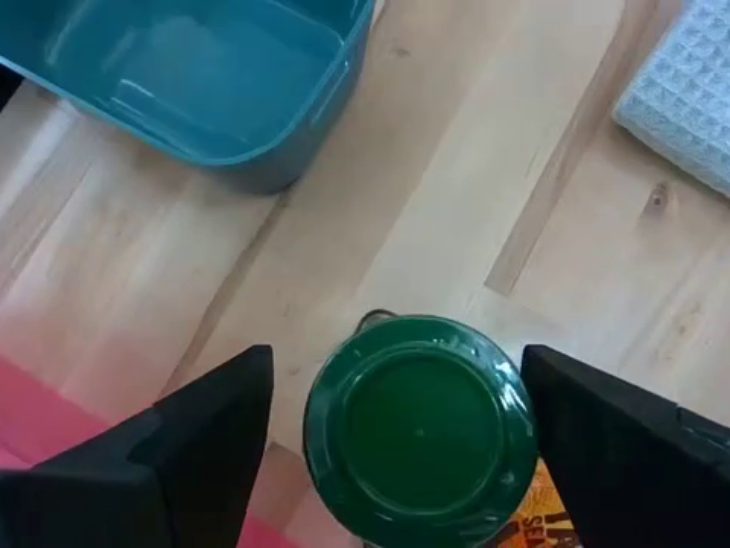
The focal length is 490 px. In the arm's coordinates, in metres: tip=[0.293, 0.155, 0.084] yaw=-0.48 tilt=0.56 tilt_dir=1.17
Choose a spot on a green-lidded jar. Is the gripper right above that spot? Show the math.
Green-lidded jar: at (422, 431)
Spot straight below the gripper: (399, 364)
Gap right in the picture ≈ 0.003 m
Gap up in the picture ≈ -0.013 m
Picture right, in the arm's axes = (cos(yaw), sin(yaw)) = (cos(-0.48), sin(-0.48)) = (0.887, -0.462)
Picture up, in the arm's axes = (-sin(yaw), cos(yaw)) = (0.462, 0.887)
Move = gap right × picture right + gap up × picture up = 0.003 × (0.887, -0.462) + (-0.013) × (0.462, 0.887) = (-0.003, -0.013) m
New position = tip + move = (0.293, 0.155) + (-0.003, -0.013) = (0.290, 0.142) m
Length of the move = √((-0.003)² + (-0.013)²) = 0.013 m
Lined up (within 0.02 m)? 0.013 < 0.02, so yes
